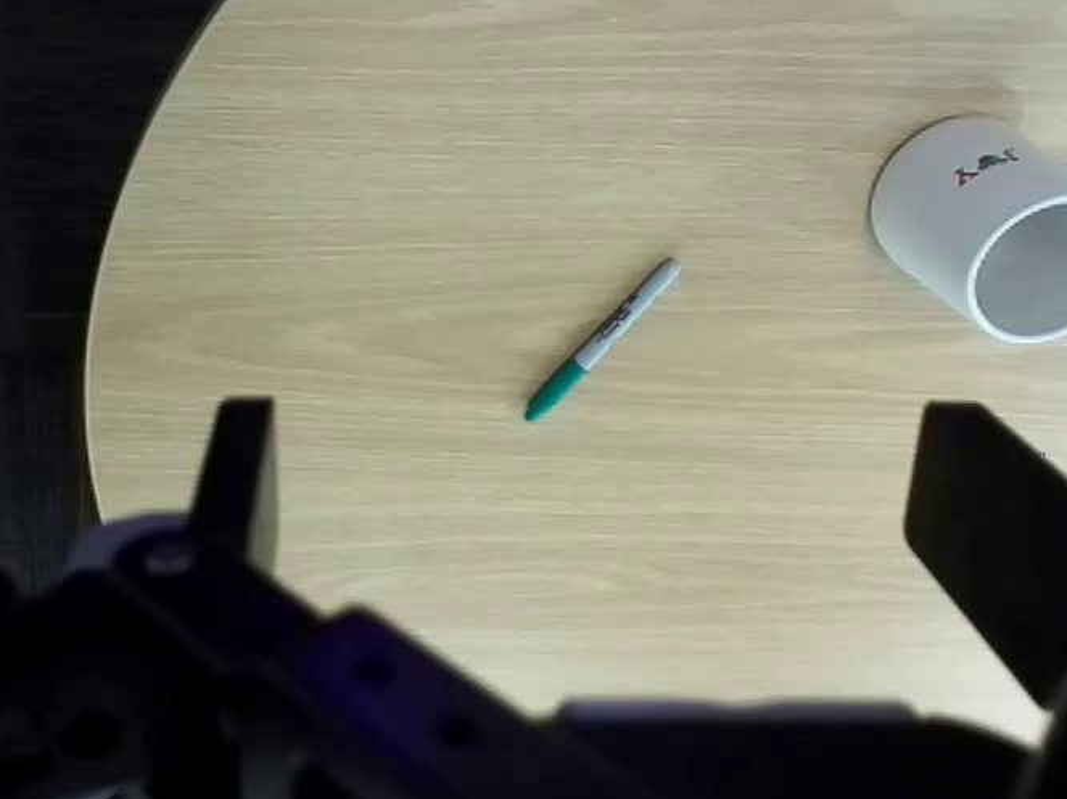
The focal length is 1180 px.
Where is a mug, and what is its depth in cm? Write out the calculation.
Location: (945, 204)
Endpoints: (994, 336), (1036, 148)
Span in pixels = sqrt((1036 - 994)^2 + (336 - 148)^2) = 193 px
Actual span: about 10.3 cm
Distance = focal length * actual span / span in pixels = 1180 * 10.3 / 193 = 63.0 cm
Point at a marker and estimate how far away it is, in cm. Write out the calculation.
Location: (604, 341)
Endpoints: (527, 418), (676, 262)
Span in pixels = sqrt((676 - 527)^2 + (418 - 262)^2) = 216 px
Actual span: about 13.0 cm
Distance = focal length * actual span / span in pixels = 1180 * 13.0 / 216 = 71.0 cm
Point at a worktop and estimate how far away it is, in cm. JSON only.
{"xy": [374, 131], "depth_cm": 65.0}
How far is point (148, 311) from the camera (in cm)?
68.8
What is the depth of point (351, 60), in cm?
63.0
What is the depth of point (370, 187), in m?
0.67
